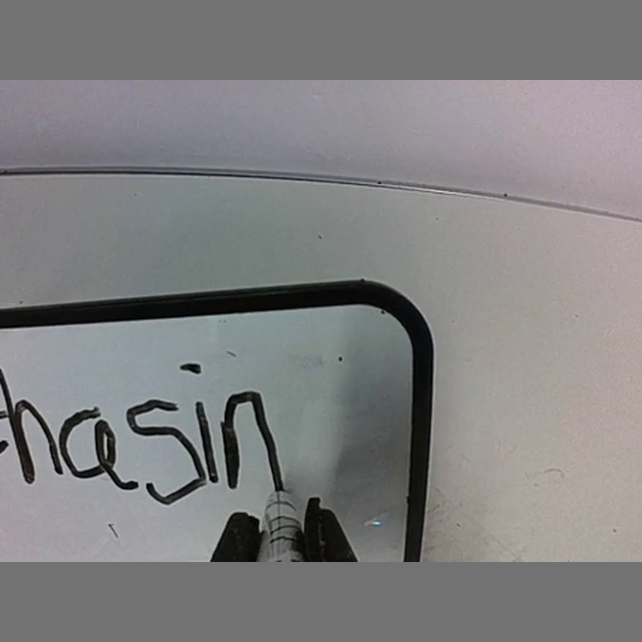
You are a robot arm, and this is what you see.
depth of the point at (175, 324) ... 125 mm
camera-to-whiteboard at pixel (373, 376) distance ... 130 mm
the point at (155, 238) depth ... 485 mm
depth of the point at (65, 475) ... 143 mm
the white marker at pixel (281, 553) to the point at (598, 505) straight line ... 281 mm
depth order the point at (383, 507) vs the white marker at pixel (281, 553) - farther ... the point at (383, 507)
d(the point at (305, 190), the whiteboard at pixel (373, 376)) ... 430 mm
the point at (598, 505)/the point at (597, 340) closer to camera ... the point at (598, 505)
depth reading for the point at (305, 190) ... 526 mm
